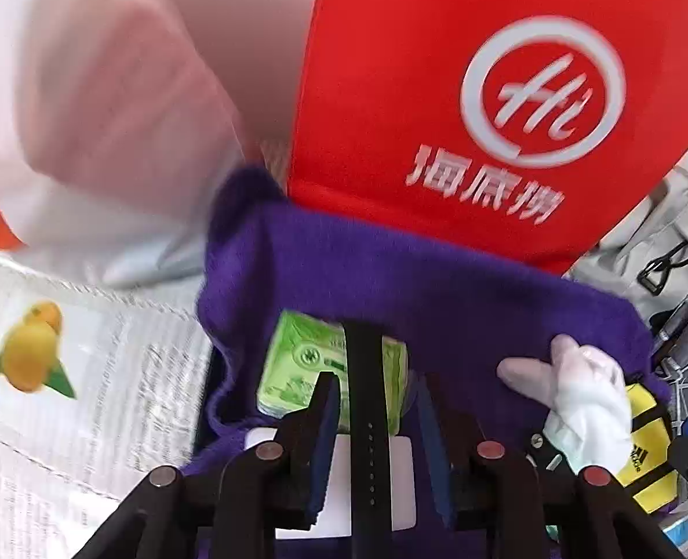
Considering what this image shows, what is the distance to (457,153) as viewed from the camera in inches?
6.82

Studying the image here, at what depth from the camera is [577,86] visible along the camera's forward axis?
123 mm

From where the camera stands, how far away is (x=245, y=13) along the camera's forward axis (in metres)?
0.201

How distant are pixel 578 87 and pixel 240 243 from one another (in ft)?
0.650

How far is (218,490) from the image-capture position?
0.068m

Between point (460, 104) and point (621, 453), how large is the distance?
241 mm

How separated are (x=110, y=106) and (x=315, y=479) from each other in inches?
5.60

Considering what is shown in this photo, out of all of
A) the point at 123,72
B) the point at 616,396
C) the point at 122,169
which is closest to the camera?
the point at 123,72

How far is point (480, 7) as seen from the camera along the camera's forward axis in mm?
105

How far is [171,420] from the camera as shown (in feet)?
0.576

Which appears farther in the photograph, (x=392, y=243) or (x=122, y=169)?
(x=392, y=243)

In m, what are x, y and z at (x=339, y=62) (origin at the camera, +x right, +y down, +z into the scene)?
(-0.004, -0.098, 0.140)

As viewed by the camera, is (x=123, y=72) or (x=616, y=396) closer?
(x=123, y=72)

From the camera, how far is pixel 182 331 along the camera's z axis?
20.3 centimetres

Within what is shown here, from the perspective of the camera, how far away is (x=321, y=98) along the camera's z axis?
0.521 feet

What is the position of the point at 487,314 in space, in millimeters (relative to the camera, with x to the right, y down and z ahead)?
(103, 25, 243)

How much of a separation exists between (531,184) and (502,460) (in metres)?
0.164

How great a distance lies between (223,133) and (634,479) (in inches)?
14.18

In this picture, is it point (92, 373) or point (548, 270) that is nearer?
point (92, 373)

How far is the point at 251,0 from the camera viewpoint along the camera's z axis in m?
0.192

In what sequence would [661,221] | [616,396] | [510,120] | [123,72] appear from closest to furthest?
[123,72]
[510,120]
[616,396]
[661,221]

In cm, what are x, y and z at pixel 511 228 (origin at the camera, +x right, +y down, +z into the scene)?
(10.8, -3.4, 21.2)

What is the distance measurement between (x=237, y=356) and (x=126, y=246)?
8.6 centimetres
